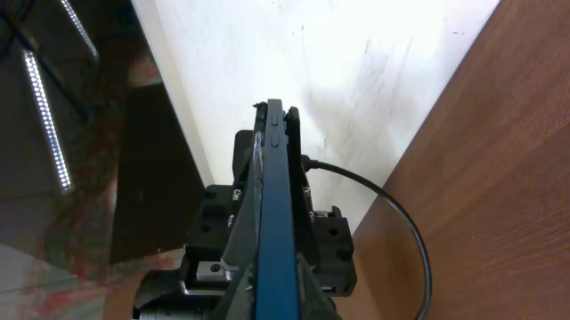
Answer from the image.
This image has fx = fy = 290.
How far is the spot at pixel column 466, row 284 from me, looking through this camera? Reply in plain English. Approximately 44.9 cm.
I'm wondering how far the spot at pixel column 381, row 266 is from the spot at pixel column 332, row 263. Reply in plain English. Roughly 67.1 cm.
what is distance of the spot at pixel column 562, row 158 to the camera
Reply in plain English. 28.7 cm, roughly.
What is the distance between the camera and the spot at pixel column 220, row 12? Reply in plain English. The spot at pixel column 220, row 12 sits about 27.4 cm away.
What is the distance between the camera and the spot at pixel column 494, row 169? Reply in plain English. Looks like 36.5 cm.
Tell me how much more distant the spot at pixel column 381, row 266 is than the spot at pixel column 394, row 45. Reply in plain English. Depth difference is 40.3 cm.
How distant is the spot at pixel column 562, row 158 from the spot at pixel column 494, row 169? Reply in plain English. approx 8.0 cm
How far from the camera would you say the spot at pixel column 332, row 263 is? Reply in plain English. Roughly 16.0 cm.
